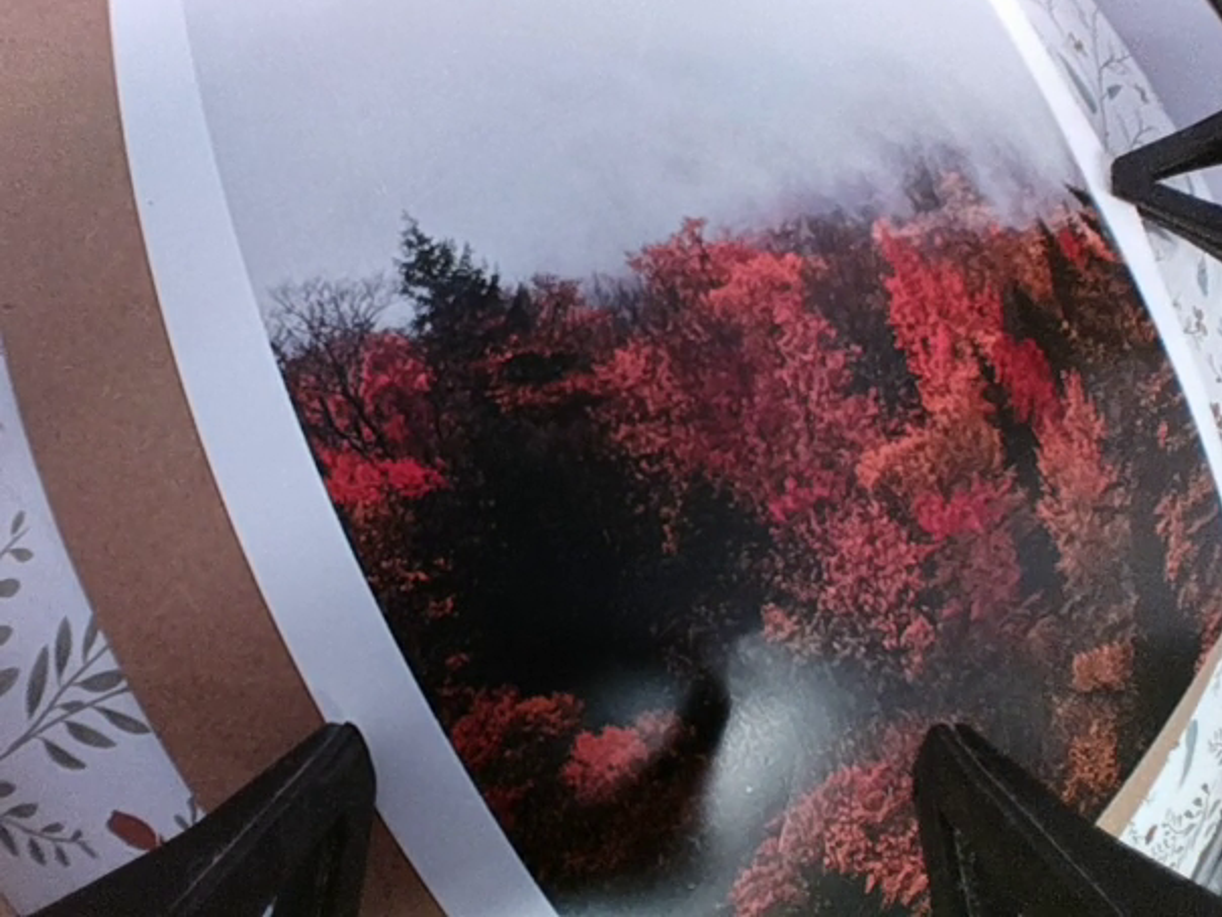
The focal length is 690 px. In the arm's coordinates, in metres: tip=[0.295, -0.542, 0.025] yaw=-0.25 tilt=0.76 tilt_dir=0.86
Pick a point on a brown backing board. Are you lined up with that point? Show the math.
Brown backing board: pixel (150, 541)
Where the gripper would land if lowered vertically: (600, 742)
Offset right in the picture: about -0.077 m
Offset up in the picture: about 0.032 m
Picture right, in the arm's axes = (cos(yaw), sin(yaw)) = (cos(-0.25), sin(-0.25)) = (0.969, -0.247)
Picture up, in the arm's axes = (-sin(yaw), cos(yaw)) = (0.247, 0.969)
Move = offset right * picture right + offset up * picture up = -0.077 * (0.969, -0.247) + 0.032 * (0.247, 0.969) = (-0.067, 0.050) m
New position = tip + move = (0.295, -0.542) + (-0.067, 0.050) = (0.228, -0.492) m
Distance to move = sqrt((-0.067)^2 + 0.050^2) = 0.084 m
Lined up (within 0.02 m)? 0.084 >= 0.02, so no
